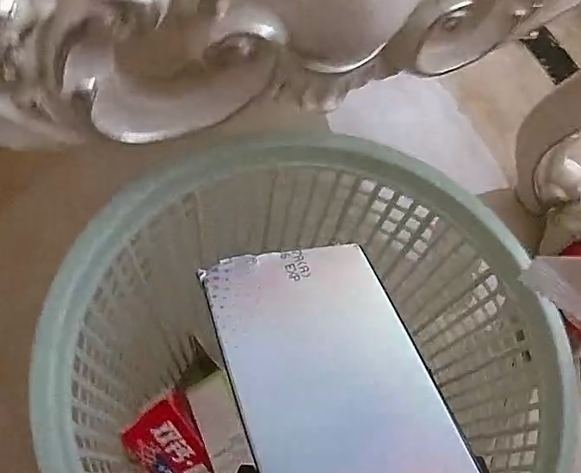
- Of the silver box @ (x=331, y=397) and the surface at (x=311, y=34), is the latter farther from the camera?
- Yes
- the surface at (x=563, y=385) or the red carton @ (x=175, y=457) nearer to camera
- The surface at (x=563, y=385)
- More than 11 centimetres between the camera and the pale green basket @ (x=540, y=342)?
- Yes
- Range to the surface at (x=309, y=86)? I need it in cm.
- Around 20.4 centimetres
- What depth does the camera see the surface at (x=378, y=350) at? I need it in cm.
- Around 9.9 centimetres
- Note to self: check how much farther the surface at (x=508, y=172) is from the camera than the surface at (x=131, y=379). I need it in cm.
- Around 32.3 centimetres
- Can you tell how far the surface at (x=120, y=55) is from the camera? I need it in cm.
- Around 15.2 centimetres
